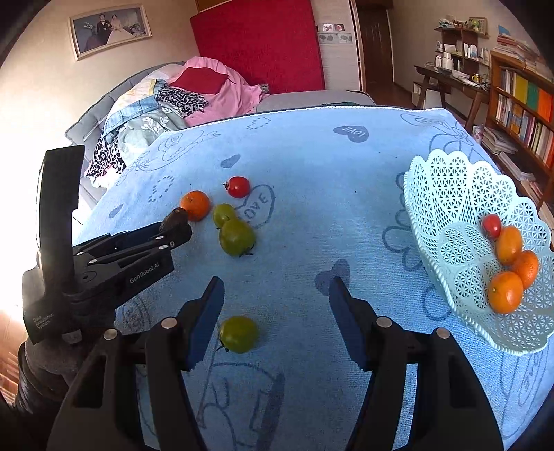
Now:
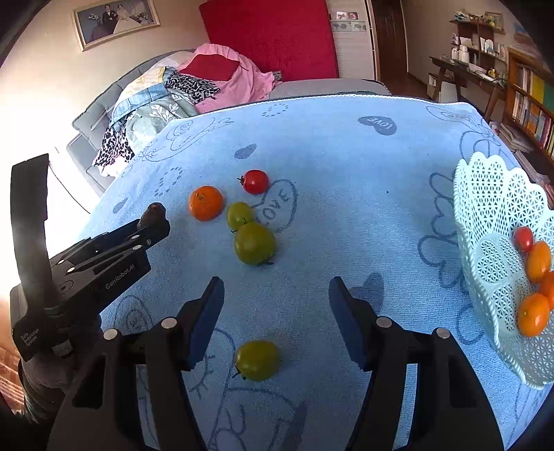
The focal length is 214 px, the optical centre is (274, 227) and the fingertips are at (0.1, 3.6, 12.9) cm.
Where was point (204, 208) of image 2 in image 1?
[193, 209]
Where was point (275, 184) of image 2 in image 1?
[256, 188]
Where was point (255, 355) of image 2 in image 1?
[237, 330]
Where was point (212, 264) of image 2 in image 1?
[200, 257]
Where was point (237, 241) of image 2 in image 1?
[222, 236]
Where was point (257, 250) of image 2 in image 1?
[238, 243]
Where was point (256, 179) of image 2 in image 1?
[239, 184]
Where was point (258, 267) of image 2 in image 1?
[240, 257]
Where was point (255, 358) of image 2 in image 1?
[237, 333]
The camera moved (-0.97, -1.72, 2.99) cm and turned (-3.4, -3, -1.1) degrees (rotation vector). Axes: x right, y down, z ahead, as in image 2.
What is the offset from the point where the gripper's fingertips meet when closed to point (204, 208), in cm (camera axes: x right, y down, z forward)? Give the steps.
Match in image 1: (193, 209)
Lens distortion: small
Without the rotation = (193, 209) rotated by (3.4, 3, 1.1) degrees = (206, 195)
Disparity in y = 195 - 208 = -13 px
Pixels from centre = 195 - 227 = -32 px
Depth = (focal length × move down - pixels from centre × move ahead) / disparity = (214 × (-1.72) - (-32) × 2.99) / (-13) = (-368.08 - (-95.68)) / (-13) = -272.4 / (-13) = 21.0 cm
Right of the camera ≈ -7.1 cm
Down from the camera ≈ -1.9 cm
From the fingertips = (right, down, depth) - fingertips = (-7.1, -1.9, 21.0) - (0.1, 3.6, 12.9) = (-7.2, -5.5, 8.1) cm
Between the fingers? no
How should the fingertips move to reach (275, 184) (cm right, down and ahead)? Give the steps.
Match in image 1: (256, 188)
Lens distortion: small
Without the rotation = (256, 188) rotated by (3.4, 3, 1.1) degrees = (268, 175)
Disparity in y = 175 - 184 = -9 px, too small to triangulate
Estimated depth ≈ 24.4 cm
Right of the camera = (x - centre x) × depth / focal length = (275 - 274) × 24.4 / 214 = 0.1 cm
Down from the camera = (y - centre y) × depth / focal length = (184 - 227) × 24.4 / 214 = -4.9 cm
From the fingertips = (right, down, depth) - fingertips = (0.1, -4.9, 24.4) - (0.1, 3.6, 12.9) = (0.0, -8.5, 11.5) cm
Between the fingers? no
